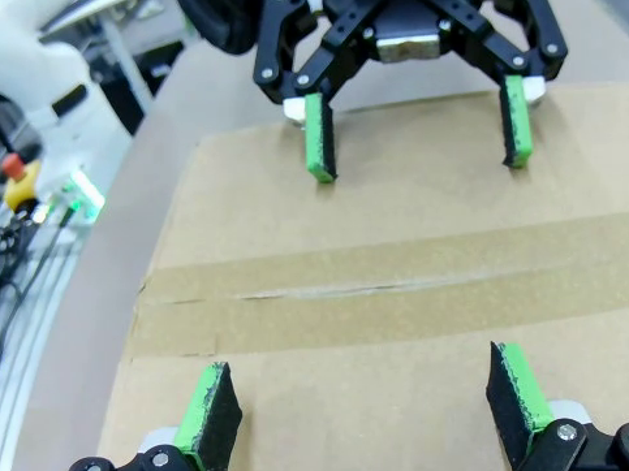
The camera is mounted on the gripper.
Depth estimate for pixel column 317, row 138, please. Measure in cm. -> Estimated at 21.3 cm.
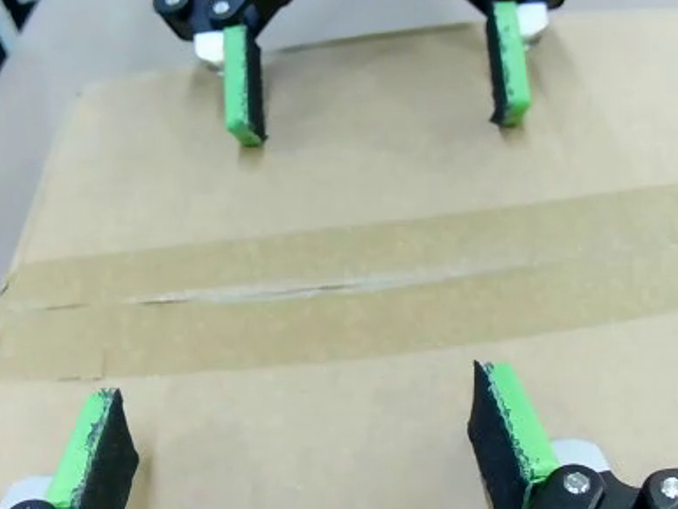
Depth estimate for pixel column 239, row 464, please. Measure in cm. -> Estimated at 15.2 cm.
